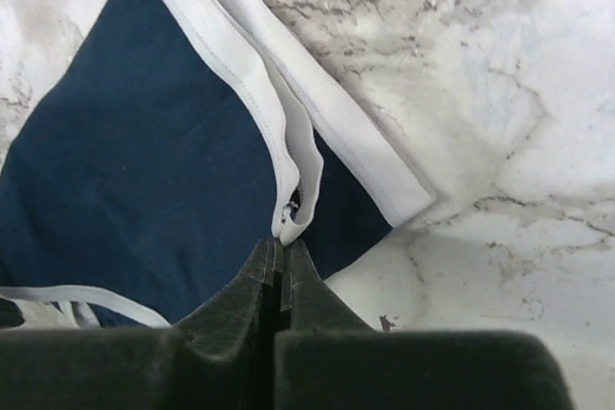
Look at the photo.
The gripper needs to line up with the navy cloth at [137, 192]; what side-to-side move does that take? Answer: 3 in left
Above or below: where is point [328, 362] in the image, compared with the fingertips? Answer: below
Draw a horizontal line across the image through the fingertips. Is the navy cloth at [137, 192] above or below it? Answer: above
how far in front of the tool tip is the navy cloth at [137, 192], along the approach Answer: ~2 in
